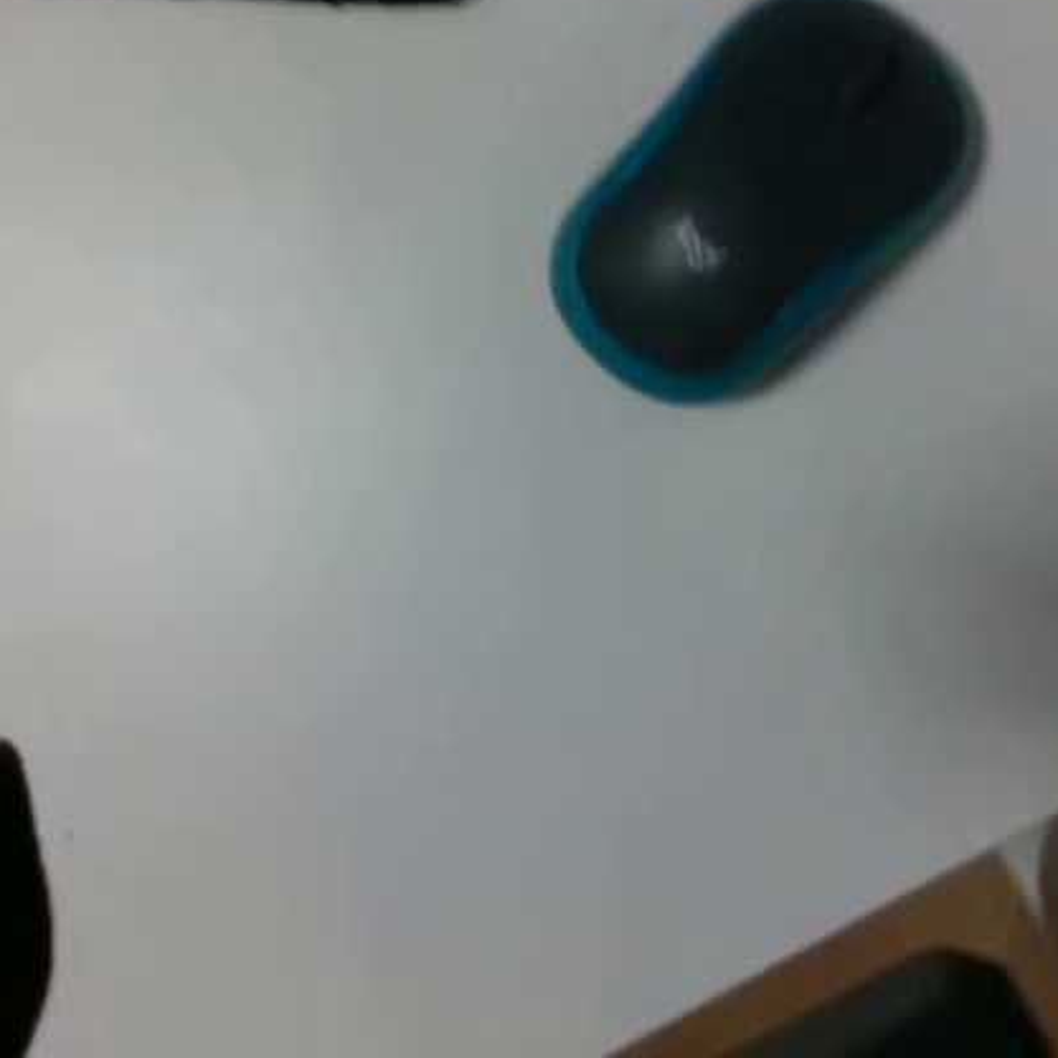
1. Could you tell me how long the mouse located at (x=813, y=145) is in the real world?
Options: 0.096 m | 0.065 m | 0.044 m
0.096 m
